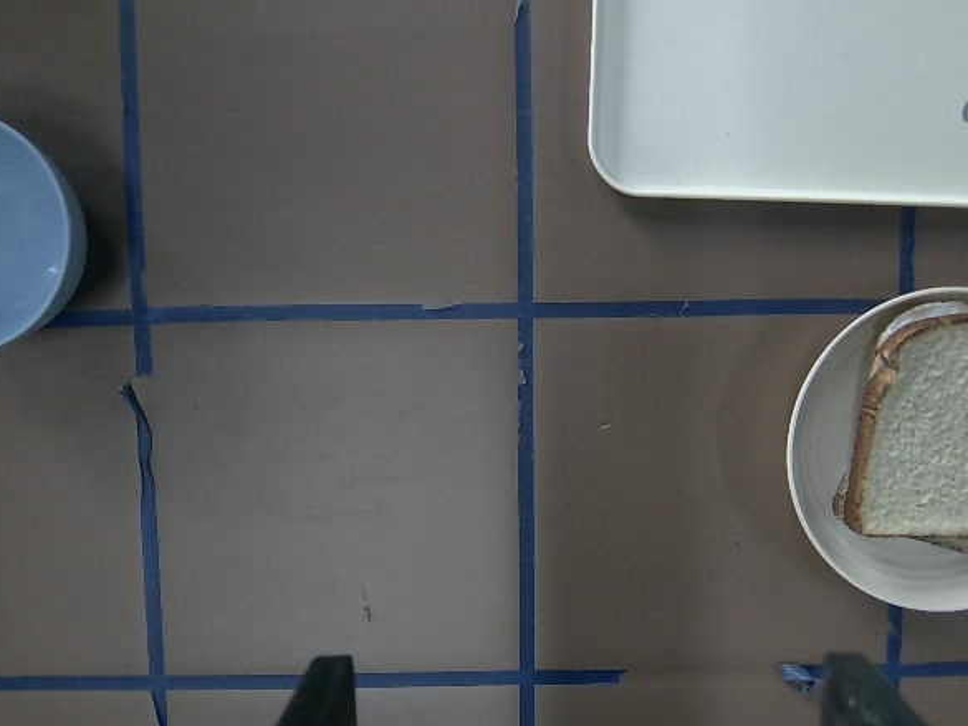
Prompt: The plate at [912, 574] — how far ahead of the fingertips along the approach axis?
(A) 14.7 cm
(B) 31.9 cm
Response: B

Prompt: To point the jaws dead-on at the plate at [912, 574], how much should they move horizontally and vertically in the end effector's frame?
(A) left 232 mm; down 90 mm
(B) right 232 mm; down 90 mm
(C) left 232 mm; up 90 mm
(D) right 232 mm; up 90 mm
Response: B

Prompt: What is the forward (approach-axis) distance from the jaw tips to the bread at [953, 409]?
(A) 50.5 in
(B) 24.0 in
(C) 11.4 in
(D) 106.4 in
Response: C

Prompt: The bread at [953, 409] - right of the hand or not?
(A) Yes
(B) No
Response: A

